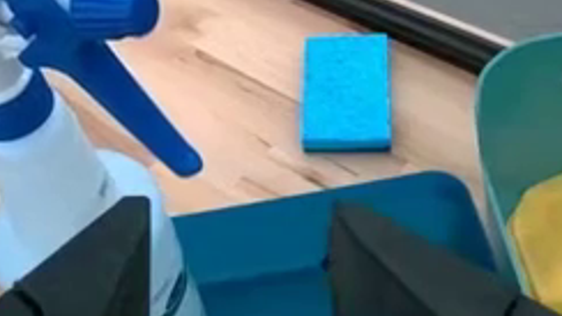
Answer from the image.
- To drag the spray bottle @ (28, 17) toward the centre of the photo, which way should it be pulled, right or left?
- right
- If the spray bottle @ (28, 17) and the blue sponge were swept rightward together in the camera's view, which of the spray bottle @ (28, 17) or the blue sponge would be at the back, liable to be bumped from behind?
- the spray bottle
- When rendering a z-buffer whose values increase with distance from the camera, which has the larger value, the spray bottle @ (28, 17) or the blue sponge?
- the blue sponge
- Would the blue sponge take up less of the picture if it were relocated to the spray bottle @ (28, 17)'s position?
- no
